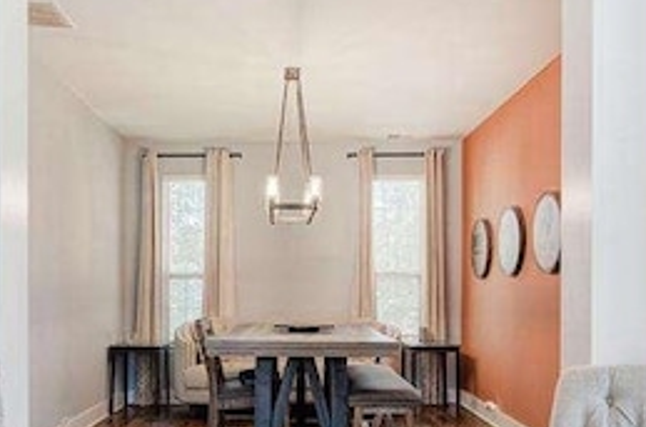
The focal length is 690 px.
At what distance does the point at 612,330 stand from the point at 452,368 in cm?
446

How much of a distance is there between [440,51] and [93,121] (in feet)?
9.69

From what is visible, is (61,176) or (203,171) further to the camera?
(203,171)

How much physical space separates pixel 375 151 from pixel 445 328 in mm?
1852

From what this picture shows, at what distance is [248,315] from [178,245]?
97cm

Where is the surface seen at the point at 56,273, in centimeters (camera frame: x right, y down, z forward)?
(-189, 44, 475)

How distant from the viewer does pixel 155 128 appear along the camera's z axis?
20.6 ft

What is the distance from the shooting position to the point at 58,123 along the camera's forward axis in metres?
4.90

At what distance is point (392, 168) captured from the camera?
271 inches

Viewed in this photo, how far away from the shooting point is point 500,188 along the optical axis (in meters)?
5.73

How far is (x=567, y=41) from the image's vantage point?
2.62 m

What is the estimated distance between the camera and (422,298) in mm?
6729

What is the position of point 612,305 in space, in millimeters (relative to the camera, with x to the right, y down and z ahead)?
(944, 314, 2288)

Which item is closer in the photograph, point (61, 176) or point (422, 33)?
point (422, 33)

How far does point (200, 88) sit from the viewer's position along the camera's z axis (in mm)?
5101

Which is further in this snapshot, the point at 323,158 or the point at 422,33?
the point at 323,158

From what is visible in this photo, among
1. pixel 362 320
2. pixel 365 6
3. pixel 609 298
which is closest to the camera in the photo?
pixel 609 298

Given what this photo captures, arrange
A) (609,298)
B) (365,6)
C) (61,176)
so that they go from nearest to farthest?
(609,298) < (365,6) < (61,176)

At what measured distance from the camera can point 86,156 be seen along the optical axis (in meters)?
5.53

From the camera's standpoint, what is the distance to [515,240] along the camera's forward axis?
205 inches

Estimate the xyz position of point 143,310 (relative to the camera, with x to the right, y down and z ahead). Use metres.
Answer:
(-1.73, 0.95, 6.45)

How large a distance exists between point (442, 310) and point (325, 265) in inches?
47.7

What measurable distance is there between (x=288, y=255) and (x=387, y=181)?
1.22m
